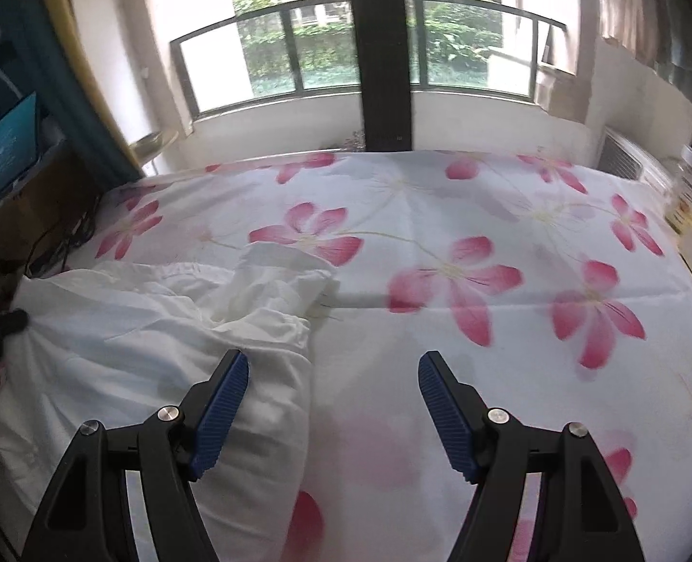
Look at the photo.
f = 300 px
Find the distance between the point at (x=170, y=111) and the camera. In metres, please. Maybe 1.396 m.
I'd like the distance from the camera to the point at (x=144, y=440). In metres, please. About 0.060 m.
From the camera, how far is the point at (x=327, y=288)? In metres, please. That's 0.208 m.
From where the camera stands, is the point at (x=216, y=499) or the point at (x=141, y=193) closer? The closer one is the point at (x=216, y=499).
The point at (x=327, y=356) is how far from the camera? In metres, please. 0.172 m or so.
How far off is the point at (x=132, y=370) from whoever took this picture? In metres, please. Roughly 0.117 m.
